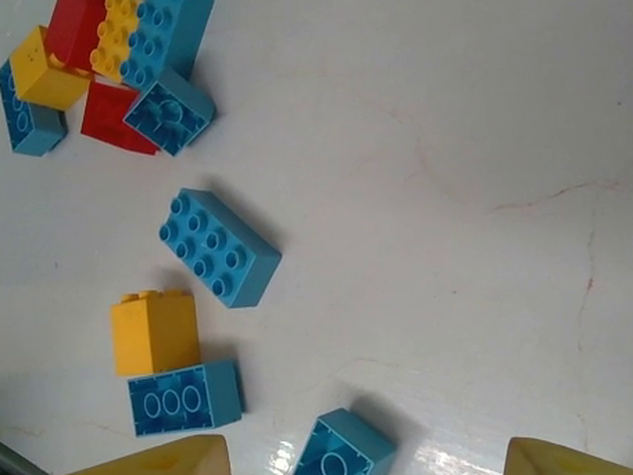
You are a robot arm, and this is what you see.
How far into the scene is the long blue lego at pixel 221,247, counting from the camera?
About 10.5 inches
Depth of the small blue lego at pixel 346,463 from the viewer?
About 8.5 inches
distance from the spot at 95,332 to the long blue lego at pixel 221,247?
About 5.9 inches
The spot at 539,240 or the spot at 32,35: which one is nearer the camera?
The spot at 539,240
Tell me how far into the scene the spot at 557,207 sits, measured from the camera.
About 7.6 inches
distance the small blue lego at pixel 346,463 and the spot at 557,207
About 5.1 inches
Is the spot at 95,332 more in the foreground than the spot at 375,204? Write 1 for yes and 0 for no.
0
